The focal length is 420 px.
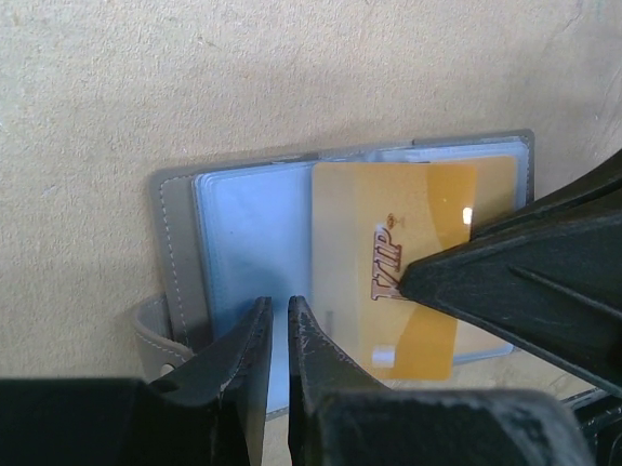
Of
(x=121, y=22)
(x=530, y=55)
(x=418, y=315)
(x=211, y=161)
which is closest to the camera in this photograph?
(x=121, y=22)

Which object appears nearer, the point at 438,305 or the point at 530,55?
the point at 438,305

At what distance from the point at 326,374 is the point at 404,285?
7.7 centimetres

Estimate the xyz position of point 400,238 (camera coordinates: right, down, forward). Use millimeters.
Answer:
(32, 2, 151)

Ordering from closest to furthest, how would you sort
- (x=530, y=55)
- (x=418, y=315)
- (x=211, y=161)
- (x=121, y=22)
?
(x=121, y=22) → (x=211, y=161) → (x=418, y=315) → (x=530, y=55)

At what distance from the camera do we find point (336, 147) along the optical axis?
0.517ft

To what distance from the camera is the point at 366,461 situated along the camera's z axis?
0.097 feet

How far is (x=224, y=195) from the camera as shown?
0.445 feet

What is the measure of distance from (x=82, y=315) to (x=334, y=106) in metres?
0.11

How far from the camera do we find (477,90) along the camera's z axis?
0.602ft

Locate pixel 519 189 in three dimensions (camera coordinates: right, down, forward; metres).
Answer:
(0.087, -0.018, 0.177)

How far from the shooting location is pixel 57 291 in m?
0.12

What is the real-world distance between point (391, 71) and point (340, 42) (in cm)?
2.4

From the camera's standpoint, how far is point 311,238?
0.15 meters

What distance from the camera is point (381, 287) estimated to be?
6.14 inches

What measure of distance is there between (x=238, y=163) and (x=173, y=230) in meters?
0.03

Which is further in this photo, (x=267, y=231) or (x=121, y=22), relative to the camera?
(x=267, y=231)

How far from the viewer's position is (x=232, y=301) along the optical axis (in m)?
0.14

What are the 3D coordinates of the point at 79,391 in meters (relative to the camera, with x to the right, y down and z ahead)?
(-0.018, 0.012, 0.032)

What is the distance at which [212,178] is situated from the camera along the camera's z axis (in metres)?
0.13

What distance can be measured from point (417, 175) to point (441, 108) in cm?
4.7

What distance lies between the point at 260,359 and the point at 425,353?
84 millimetres
